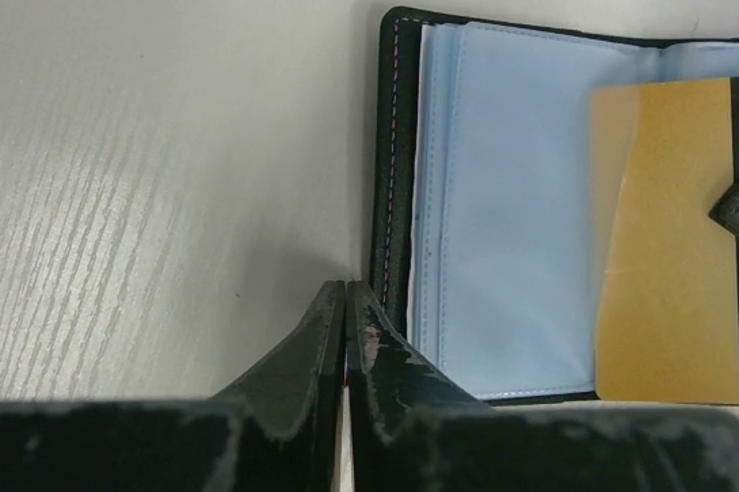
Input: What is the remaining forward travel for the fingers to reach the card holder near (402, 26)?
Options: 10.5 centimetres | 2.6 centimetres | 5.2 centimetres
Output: 5.2 centimetres
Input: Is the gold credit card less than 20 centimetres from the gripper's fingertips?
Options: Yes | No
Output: Yes
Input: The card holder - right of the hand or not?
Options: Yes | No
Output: Yes
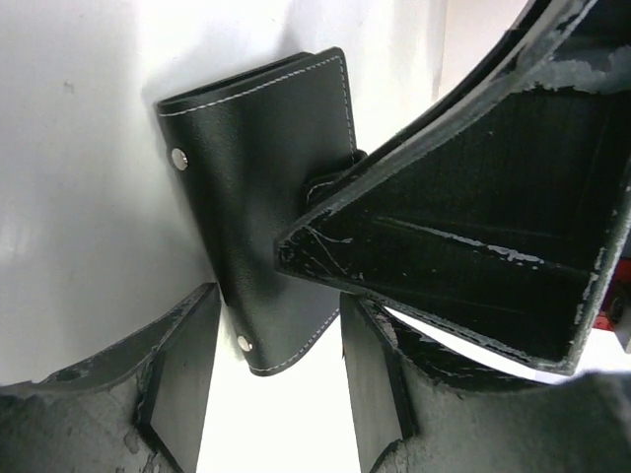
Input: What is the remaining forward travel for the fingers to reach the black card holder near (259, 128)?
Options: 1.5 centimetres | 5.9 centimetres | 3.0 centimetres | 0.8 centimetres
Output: 3.0 centimetres
